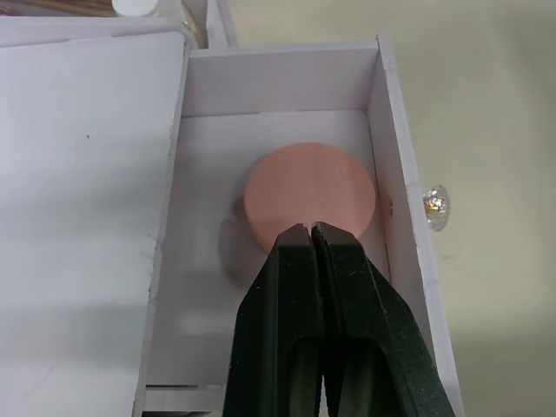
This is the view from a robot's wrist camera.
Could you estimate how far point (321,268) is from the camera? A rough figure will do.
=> around 7cm
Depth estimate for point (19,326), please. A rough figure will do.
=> around 11cm
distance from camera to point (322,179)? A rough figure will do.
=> around 15cm
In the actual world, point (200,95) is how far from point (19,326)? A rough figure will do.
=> around 12cm
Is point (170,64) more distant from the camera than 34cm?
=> no
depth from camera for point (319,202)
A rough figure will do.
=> around 14cm
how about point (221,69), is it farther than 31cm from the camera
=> no
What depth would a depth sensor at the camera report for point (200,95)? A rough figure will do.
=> around 17cm
